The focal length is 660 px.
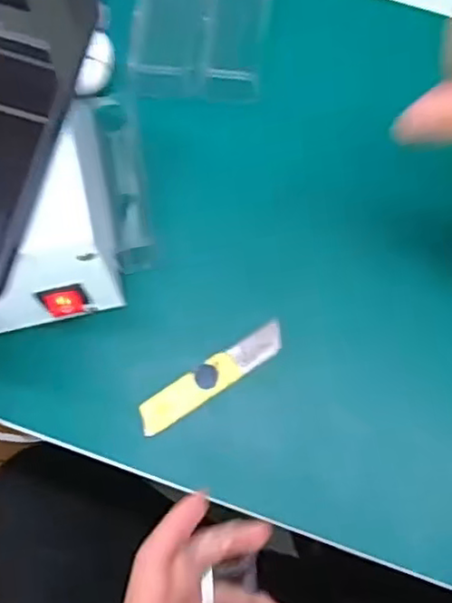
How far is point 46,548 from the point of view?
548mm

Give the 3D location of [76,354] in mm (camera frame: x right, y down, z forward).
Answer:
(-90, 33, 390)

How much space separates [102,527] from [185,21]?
0.40 metres

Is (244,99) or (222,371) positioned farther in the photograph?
(244,99)

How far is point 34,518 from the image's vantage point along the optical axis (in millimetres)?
556

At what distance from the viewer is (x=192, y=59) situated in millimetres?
427

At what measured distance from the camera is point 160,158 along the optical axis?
0.41 m

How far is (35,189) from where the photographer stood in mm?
301

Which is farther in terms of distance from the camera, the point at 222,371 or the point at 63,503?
the point at 63,503

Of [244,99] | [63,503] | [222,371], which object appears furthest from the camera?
[63,503]

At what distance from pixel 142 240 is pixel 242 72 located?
4.78 inches

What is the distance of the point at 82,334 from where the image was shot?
39.3 centimetres

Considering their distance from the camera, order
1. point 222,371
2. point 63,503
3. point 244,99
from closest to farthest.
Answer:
point 222,371 → point 244,99 → point 63,503

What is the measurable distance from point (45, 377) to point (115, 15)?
0.24 meters

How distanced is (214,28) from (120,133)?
9.6 centimetres

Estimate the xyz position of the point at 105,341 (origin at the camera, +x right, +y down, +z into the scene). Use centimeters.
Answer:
(-7.4, 2.6, 39.6)

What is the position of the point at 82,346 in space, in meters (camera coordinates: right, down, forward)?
(-0.087, 0.029, 0.393)

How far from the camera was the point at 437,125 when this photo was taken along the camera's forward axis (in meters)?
0.30

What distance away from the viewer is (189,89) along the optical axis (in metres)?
0.42

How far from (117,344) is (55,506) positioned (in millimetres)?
235

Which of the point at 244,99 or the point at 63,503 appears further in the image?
the point at 63,503

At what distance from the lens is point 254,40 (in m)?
0.43

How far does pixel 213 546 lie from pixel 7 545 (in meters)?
0.31
